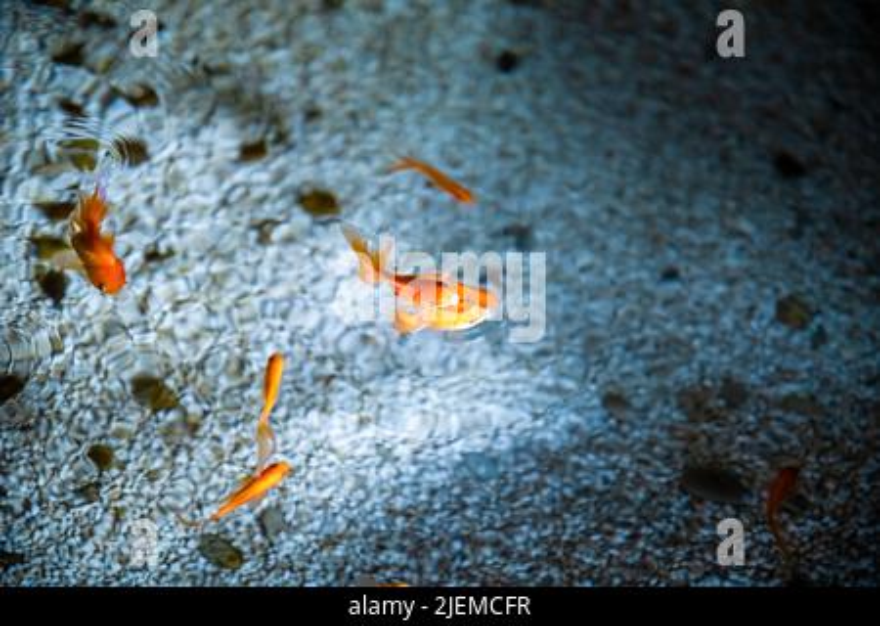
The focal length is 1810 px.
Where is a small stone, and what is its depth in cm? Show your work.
Position in the image: (712, 484)
Edges: (681, 476), (746, 491)
Size in pixels = sqrt((746 - 681)^2 + (491 - 476)^2) = 67 px
Physical size ≈ 5.1 cm
Depth = focal length * physical size / size in pixels = 1810 * 5.1 / 67 = 137.8 cm
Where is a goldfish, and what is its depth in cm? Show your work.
Position in the image: (423, 292)
Edges: (343, 233), (482, 321)
Size in pixels = sqrt((482 - 343)^2 + (321 - 233)^2) = 165 px
Physical size ≈ 12.9 cm
Depth = focal length * physical size / size in pixels = 1810 * 12.9 / 165 = 141.5 cm
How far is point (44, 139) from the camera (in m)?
1.41
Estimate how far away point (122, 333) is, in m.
1.41
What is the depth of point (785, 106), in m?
1.41
